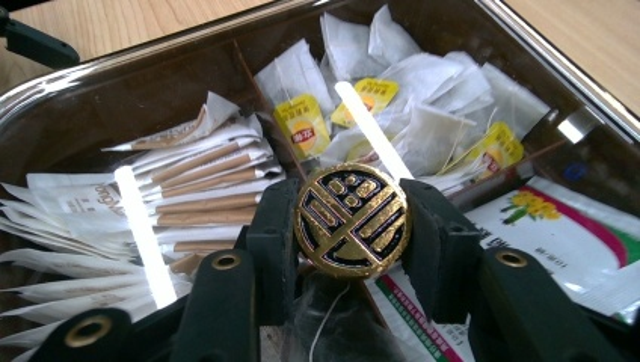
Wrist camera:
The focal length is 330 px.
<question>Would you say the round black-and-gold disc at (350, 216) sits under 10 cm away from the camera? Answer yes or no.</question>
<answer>yes</answer>
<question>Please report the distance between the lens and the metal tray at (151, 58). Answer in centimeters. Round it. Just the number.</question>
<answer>16</answer>
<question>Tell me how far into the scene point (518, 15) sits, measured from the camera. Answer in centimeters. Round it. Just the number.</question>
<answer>16</answer>
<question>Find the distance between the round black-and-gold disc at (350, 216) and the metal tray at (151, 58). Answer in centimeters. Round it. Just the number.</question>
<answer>14</answer>
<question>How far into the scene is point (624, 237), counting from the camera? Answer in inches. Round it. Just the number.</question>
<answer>5</answer>
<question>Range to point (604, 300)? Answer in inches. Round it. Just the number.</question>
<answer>4</answer>
